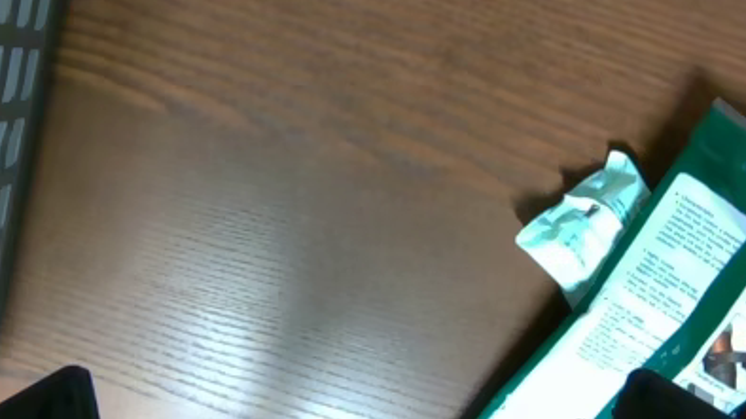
fingertips → the package at column 567, row 239	11 inches
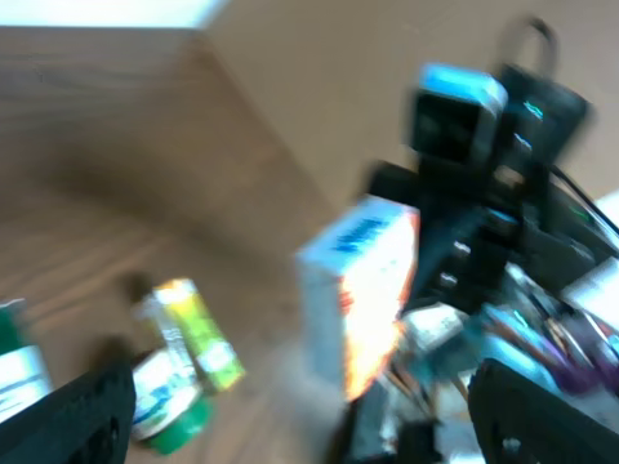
fingertips → the package at column 356, row 262	3 inches
